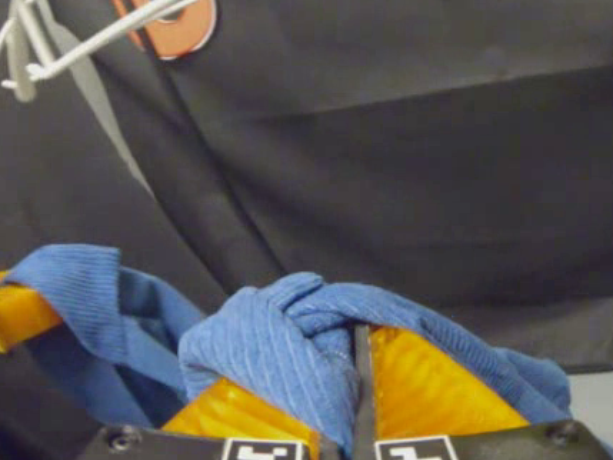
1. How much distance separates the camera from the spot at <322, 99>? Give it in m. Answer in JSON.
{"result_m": 0.699}
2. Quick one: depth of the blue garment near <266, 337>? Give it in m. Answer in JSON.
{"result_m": 0.118}
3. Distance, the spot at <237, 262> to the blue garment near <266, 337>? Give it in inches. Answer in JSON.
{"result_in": 40.8}
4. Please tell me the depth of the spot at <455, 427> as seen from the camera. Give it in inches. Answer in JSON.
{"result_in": 3.5}
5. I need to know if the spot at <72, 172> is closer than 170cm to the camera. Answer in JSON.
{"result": true}
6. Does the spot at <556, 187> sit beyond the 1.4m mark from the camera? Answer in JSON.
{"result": false}
